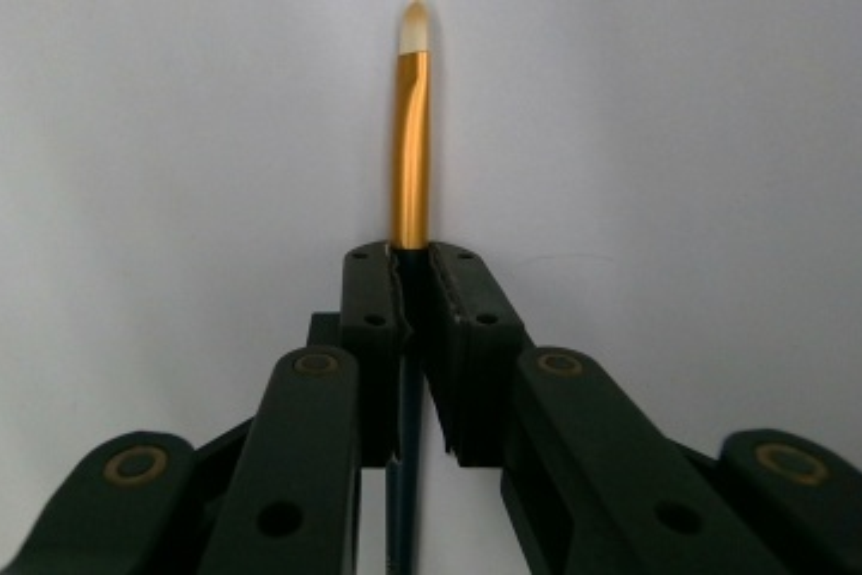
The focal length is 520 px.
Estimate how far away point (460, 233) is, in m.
0.102
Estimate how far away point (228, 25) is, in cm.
9.7
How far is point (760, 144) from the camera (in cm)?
9.3
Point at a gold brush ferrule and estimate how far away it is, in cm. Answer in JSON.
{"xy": [410, 161], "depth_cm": 9.8}
